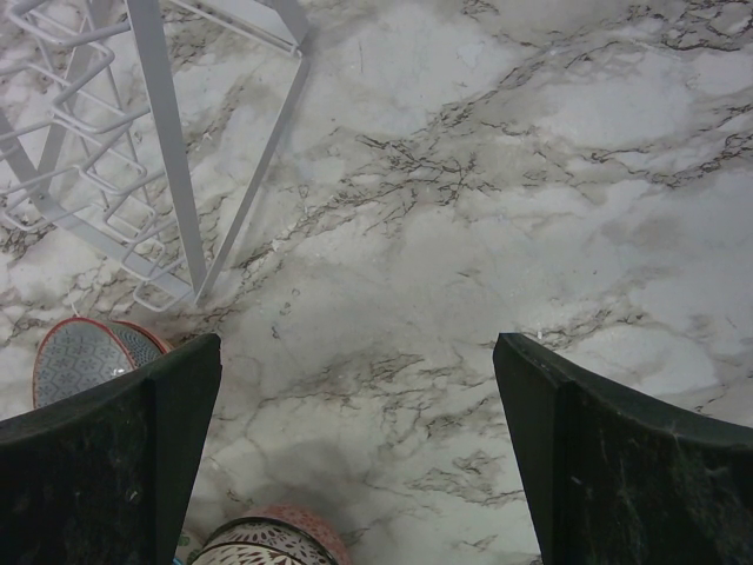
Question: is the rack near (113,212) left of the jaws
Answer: yes

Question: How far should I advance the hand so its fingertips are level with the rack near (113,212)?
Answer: 18.8cm

